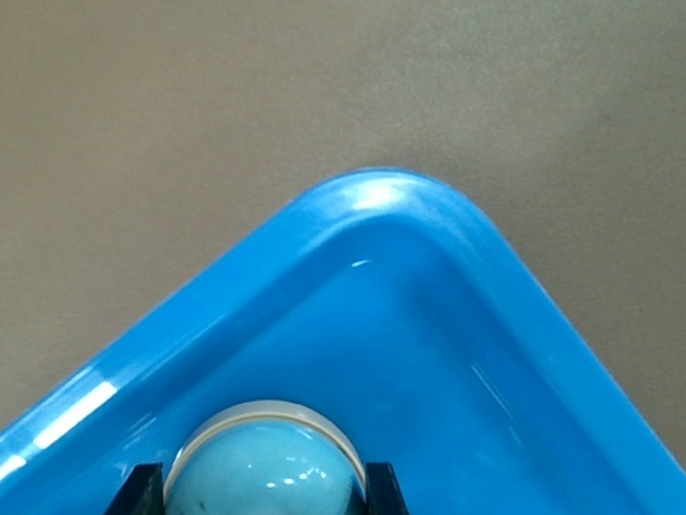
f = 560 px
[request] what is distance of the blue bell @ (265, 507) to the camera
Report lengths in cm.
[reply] 12.5
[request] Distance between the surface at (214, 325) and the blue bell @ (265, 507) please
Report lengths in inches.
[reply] 1.9
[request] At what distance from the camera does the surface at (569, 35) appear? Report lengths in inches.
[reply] 7.4
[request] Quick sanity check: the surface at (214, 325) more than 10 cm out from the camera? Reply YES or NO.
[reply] YES
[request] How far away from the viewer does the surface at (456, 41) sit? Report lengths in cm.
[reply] 18.6
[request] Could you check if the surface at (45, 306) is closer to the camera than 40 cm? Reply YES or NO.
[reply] YES
